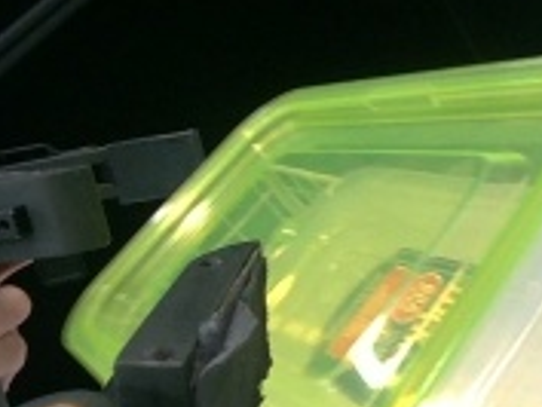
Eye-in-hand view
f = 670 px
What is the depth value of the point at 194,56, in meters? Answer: about 1.173 m
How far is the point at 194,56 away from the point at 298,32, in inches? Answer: about 8.1 in
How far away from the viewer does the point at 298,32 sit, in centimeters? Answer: about 125.3 cm
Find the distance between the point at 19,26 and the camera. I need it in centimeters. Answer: about 101.5 cm
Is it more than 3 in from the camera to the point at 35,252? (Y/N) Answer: Y
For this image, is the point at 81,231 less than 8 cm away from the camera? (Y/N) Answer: N
